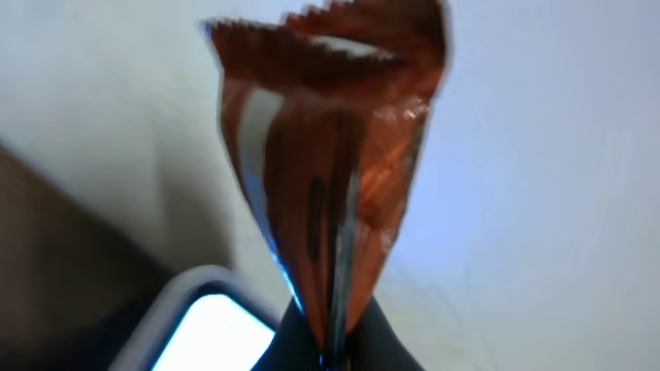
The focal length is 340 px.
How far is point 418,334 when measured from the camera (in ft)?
0.790

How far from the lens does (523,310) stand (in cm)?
22.8

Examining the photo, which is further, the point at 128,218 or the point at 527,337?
the point at 527,337

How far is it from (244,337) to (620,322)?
0.253 metres

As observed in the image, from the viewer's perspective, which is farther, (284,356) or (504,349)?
(504,349)

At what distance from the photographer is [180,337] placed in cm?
14.0

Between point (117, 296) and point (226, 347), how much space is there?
0.320 feet

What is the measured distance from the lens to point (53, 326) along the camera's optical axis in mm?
173

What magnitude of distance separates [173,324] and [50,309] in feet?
0.291

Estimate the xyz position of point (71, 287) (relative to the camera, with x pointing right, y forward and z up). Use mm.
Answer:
(-145, 188, -58)

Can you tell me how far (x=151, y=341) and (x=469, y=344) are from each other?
8.47 inches

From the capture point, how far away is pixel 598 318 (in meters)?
0.229

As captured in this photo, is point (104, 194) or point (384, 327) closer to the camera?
point (384, 327)

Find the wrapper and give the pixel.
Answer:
[330,155]

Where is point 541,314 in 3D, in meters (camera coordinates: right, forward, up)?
(0.149, 0.229, -0.091)

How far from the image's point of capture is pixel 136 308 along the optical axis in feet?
0.691

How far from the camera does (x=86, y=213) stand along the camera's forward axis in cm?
20.2

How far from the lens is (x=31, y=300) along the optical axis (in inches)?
6.70
